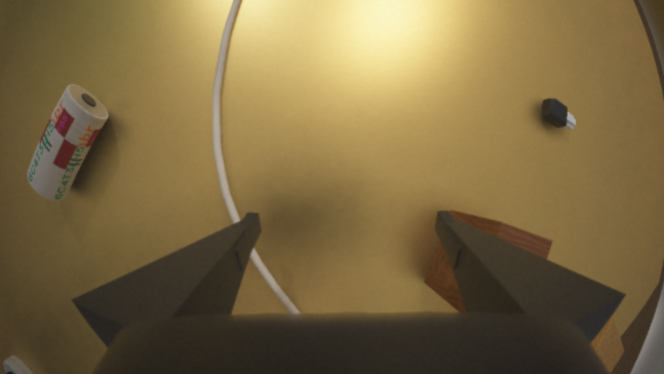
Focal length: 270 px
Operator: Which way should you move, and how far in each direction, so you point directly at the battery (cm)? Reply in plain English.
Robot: The horizontal and vertical correction to target the battery is 14.7 cm to the left and 3.7 cm up.
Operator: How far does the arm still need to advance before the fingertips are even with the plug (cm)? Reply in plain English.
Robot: Depth-wise, along the approach, the plug lies in front of the fingers by 7.0 cm.
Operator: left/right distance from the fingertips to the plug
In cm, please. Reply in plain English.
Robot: Seen from the wrist camera, the plug is offset from the fingertips by 15.7 cm to the right.
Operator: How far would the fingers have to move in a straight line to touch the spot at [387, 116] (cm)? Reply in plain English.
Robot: The gap between the jaw tips and the spot at [387, 116] is about 6.8 cm.
